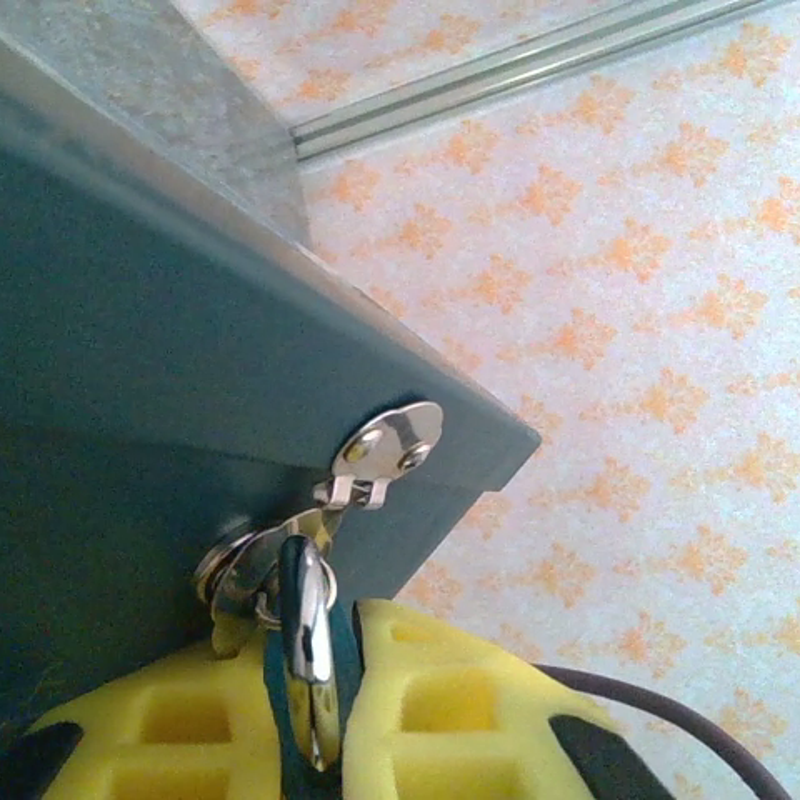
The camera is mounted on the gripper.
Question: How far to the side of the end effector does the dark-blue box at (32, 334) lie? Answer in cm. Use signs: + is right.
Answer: -2.0

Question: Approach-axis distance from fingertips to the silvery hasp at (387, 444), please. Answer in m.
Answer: 0.007

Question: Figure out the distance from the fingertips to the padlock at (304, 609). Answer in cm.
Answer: 2.6

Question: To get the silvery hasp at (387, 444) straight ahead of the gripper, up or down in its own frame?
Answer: up

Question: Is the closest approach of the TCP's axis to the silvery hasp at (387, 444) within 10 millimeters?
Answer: No

